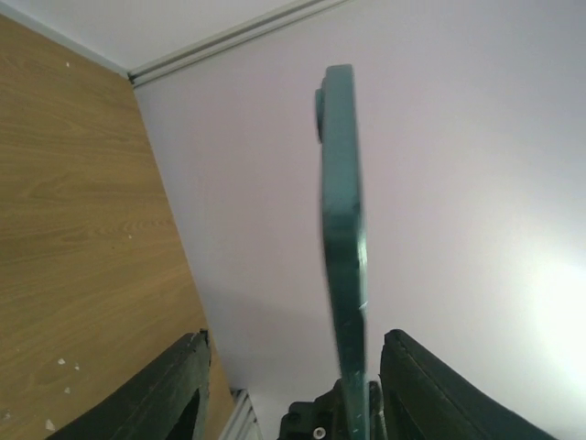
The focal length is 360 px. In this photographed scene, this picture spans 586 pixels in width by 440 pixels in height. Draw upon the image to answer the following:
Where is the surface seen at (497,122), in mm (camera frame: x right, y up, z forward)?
(392, 193, 678)

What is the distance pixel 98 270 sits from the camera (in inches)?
19.02

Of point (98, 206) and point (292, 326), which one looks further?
point (292, 326)

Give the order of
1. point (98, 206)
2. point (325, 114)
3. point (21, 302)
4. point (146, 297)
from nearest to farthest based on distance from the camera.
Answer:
point (325, 114)
point (21, 302)
point (98, 206)
point (146, 297)

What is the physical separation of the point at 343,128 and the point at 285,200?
2.204 feet

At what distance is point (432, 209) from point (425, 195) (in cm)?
3.1

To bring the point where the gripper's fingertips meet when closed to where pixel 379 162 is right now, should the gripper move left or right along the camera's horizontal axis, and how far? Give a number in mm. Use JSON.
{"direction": "right", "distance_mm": 175}

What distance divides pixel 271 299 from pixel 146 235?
294 millimetres

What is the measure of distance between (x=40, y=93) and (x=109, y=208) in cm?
17.6

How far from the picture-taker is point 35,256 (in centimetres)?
39.7

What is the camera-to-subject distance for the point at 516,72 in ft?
2.181

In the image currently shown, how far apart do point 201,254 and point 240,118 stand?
0.300m

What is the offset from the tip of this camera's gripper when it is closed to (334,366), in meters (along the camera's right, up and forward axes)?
(0.092, -0.272, 0.676)

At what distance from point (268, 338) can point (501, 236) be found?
518 millimetres

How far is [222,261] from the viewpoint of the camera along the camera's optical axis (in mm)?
778

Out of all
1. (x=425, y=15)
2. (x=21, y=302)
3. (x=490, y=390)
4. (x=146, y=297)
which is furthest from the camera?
(x=490, y=390)

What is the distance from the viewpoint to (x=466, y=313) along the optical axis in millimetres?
719

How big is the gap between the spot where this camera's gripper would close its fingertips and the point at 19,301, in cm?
39.1

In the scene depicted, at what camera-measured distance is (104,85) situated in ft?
2.054

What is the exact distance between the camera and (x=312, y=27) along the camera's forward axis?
0.711 meters

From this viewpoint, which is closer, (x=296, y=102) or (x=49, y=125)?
(x=49, y=125)

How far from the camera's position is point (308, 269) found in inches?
29.78

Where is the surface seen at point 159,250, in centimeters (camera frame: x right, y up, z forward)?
(-23.6, -4.8, 64.3)

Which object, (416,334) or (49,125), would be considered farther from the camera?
(416,334)

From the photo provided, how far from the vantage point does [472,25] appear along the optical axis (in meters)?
0.668

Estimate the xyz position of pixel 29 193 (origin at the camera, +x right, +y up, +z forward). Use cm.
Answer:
(-30.5, 3.5, 41.3)

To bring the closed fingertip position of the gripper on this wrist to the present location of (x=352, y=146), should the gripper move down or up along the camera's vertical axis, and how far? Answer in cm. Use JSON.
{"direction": "up", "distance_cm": 5.0}
